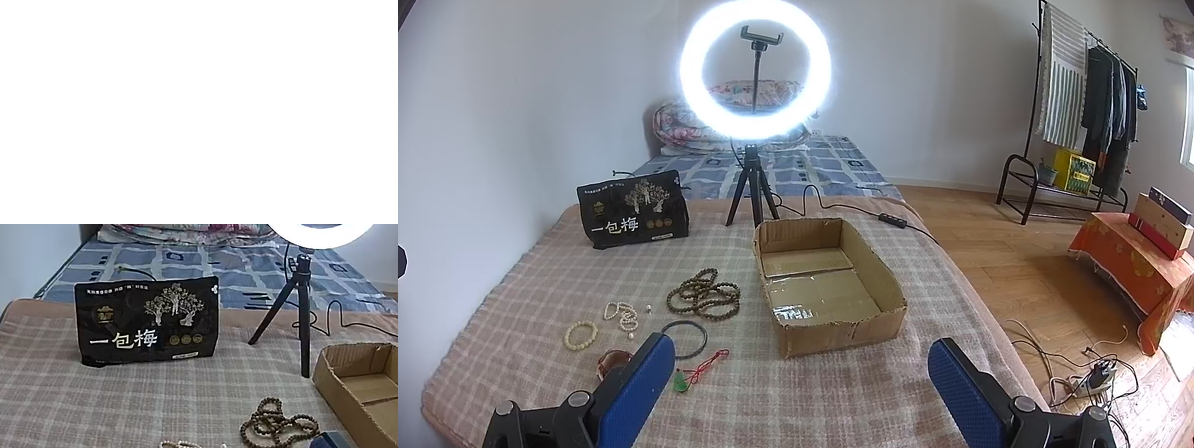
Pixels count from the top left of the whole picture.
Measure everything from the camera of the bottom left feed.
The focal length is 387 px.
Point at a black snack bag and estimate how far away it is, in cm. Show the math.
Position in the image: (147, 322)
Edges: (76, 325), (218, 317)
Span in the image = √((218 − 76)² + (325 − 317)²) = 142 px
Actual span ≈ 23.6 cm
Depth = focal length × actual span / span in the image = 387 × 23.6 / 142 = 64.3 cm
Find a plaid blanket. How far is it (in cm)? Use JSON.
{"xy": [43, 402], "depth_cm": 54.7}
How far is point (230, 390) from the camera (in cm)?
58.2
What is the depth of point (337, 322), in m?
0.792
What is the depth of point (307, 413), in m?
0.523
